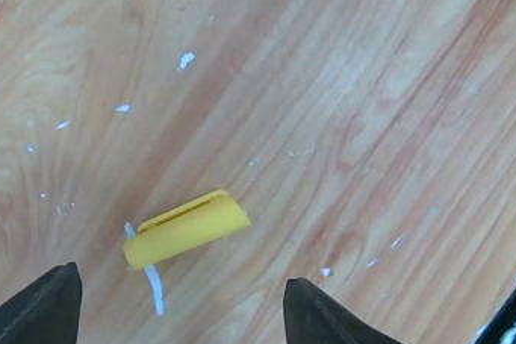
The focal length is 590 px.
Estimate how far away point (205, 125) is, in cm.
19.8
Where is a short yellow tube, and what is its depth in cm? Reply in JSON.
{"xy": [188, 229], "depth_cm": 19.5}
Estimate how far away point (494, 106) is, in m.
0.20
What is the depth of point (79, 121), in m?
0.20
